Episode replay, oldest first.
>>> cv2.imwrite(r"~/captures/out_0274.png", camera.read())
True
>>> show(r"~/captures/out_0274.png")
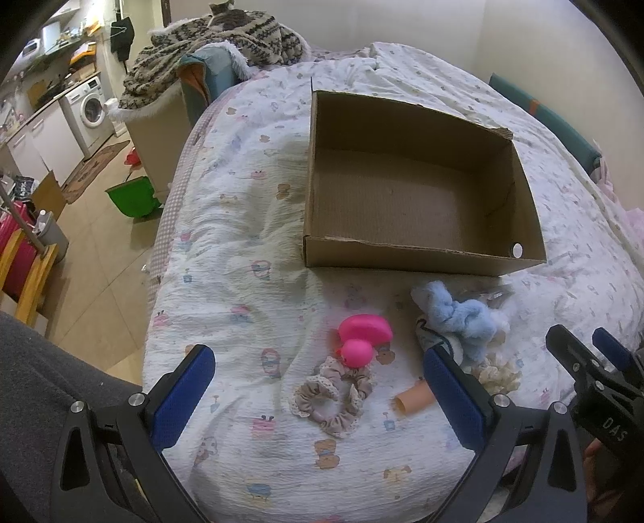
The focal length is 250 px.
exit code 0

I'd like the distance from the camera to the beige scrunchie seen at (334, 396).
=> approx. 18.2 cm
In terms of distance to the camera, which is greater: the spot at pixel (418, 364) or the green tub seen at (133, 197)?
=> the green tub seen at (133, 197)
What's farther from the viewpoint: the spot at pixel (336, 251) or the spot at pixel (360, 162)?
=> the spot at pixel (360, 162)
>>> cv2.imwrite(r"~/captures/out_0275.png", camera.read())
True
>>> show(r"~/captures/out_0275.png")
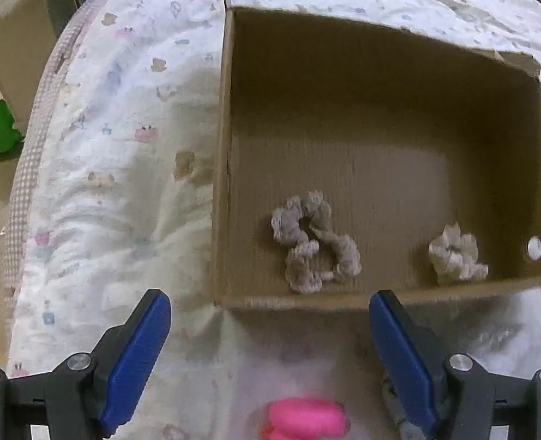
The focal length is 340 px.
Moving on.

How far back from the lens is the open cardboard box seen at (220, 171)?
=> approx. 16.6 cm
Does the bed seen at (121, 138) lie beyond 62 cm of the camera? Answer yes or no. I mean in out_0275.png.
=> no
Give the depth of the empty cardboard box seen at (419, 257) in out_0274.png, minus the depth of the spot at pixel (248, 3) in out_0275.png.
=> -27.4 cm
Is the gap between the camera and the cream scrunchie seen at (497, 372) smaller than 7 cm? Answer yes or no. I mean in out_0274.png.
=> no
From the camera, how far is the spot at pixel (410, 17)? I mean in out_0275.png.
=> approx. 54.4 cm
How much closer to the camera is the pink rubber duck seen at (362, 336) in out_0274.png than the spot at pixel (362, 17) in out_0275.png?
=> 31.9 cm
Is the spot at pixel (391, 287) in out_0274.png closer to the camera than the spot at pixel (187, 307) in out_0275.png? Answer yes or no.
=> no
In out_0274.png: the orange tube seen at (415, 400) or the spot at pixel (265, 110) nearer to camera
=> the orange tube seen at (415, 400)
